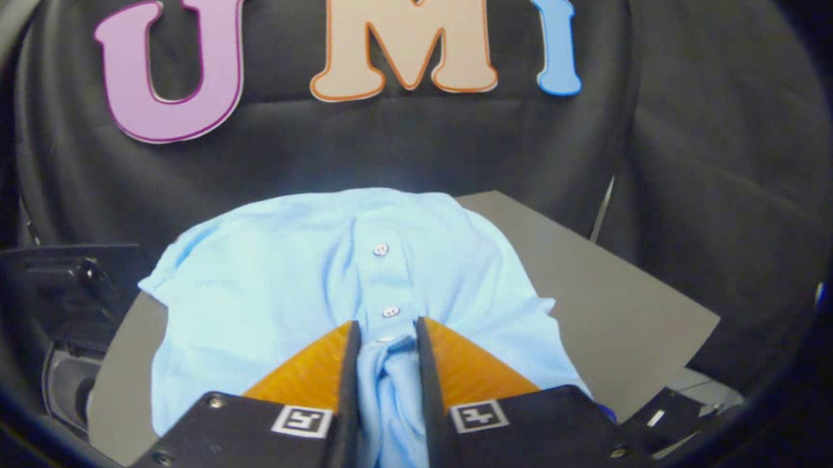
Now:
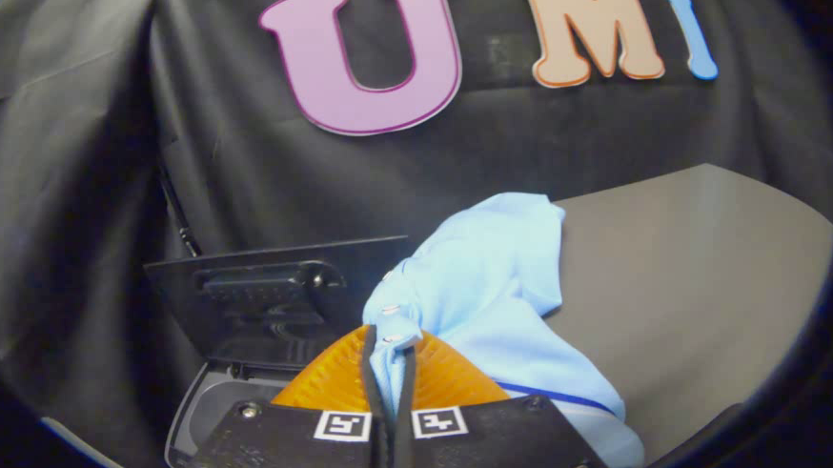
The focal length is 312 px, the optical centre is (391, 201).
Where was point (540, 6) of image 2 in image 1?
[335, 14]
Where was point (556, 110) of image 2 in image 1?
[340, 124]
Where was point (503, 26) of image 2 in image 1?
[294, 37]
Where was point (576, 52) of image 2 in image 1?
[370, 64]
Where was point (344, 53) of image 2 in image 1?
[148, 66]
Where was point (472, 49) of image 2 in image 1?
[264, 61]
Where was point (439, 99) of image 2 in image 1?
[222, 111]
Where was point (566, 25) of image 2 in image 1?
[365, 34]
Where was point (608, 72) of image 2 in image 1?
[411, 85]
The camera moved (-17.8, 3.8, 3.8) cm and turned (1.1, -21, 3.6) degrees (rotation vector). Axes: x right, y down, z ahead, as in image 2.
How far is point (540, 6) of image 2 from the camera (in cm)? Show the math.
Match in image 1: (335, 14)
Lens distortion: too large to triangulate
Estimated depth ≈ 34.4 cm
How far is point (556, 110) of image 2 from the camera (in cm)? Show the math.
Match in image 1: (340, 124)
Lens distortion: too large to triangulate
Estimated depth ≈ 42.6 cm
